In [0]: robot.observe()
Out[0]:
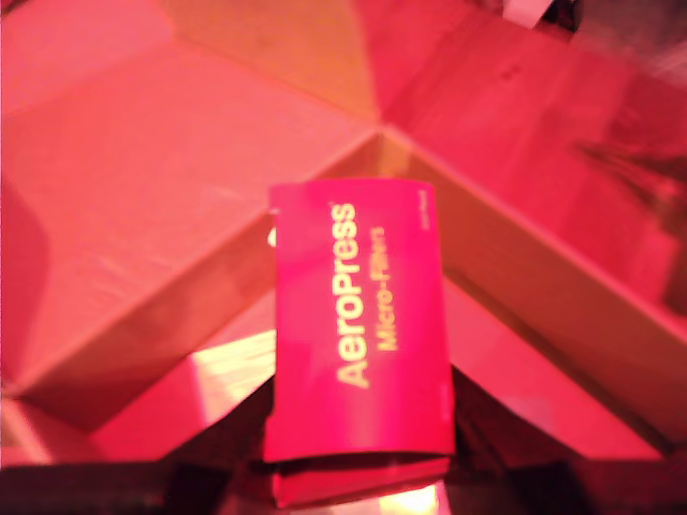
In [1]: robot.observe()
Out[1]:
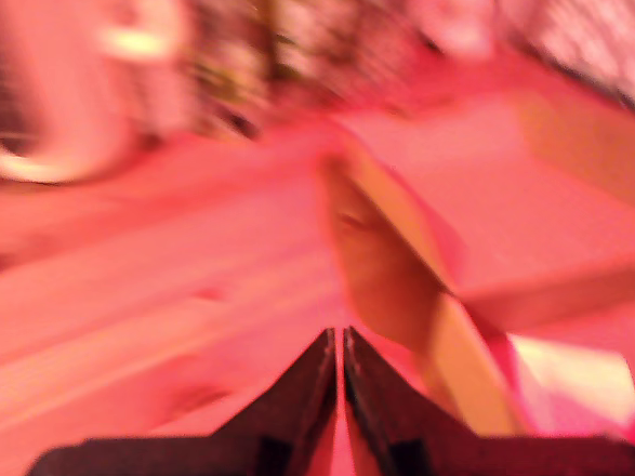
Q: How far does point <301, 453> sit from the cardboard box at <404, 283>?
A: Approximately 32.7 cm.
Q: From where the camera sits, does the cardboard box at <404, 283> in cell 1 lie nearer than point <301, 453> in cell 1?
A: no
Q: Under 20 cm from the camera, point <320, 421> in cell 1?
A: yes
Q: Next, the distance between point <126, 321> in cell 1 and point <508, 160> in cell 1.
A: Straight line: 38.1 cm.
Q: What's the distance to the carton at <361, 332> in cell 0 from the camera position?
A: Looks like 8.9 cm.
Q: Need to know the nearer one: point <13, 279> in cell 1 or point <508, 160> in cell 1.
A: Pretty sure it's point <13, 279> in cell 1.
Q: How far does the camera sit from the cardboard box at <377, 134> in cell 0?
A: Looks like 23.4 cm.
